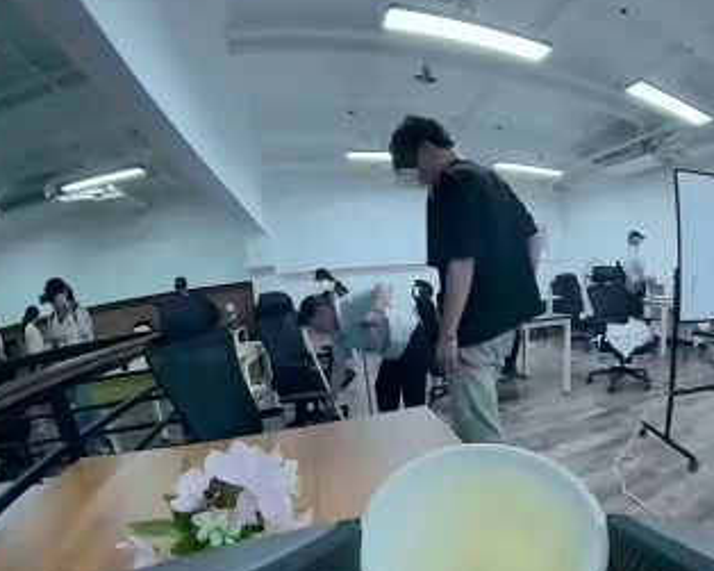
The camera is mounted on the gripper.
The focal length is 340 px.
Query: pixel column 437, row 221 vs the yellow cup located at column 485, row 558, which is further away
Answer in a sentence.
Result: Pixel column 437, row 221 is further away.
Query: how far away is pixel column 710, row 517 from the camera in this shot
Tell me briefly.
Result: 0.73 m or so.
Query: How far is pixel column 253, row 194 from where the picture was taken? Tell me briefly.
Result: Somewhere near 4.91 m.
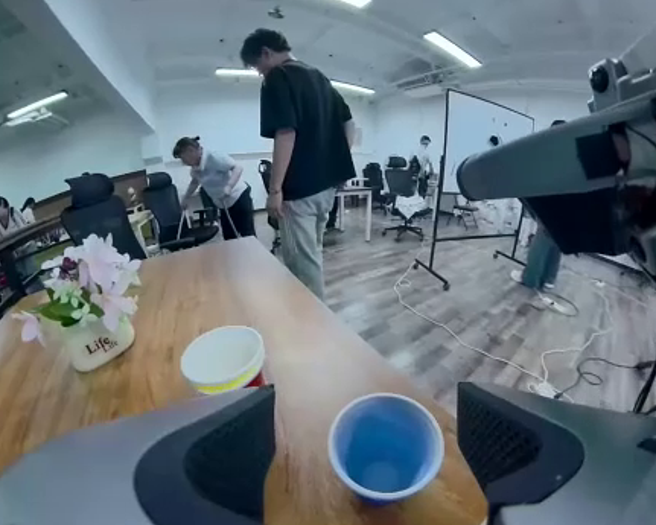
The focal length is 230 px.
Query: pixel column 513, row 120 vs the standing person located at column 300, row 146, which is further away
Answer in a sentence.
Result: Pixel column 513, row 120 is further away.
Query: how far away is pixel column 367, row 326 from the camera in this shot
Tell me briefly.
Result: 1.56 m or so.
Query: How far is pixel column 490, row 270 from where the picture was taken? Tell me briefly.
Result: Somewhere near 2.20 m.
